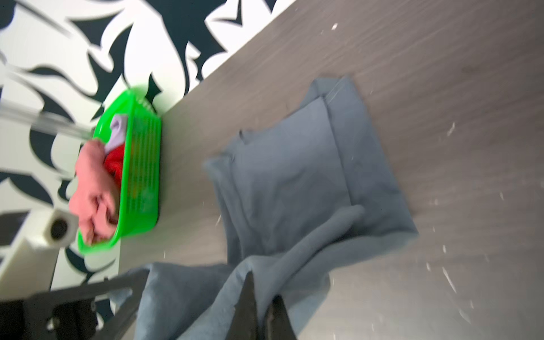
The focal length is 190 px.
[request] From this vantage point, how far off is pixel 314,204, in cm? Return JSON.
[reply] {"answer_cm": 25.4}
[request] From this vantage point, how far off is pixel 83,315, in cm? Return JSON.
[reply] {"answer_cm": 14.6}
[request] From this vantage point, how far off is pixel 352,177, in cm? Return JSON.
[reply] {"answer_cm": 23.3}
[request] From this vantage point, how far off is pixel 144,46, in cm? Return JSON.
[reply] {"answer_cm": 42.0}
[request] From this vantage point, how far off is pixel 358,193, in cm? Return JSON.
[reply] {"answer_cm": 22.5}
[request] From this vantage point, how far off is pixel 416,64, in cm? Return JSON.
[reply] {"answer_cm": 22.0}
